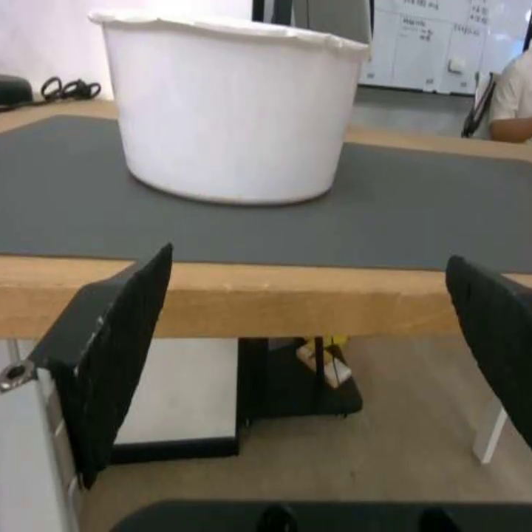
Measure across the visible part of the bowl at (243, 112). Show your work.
True span ≈ 18.9 cm
Endpoints: (113, 97), (346, 124)
Span in the image = √((346 − 113)² + (124 − 97)²) = 235 px
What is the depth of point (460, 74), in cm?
300.6
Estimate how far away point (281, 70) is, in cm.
24.5
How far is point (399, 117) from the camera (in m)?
3.171
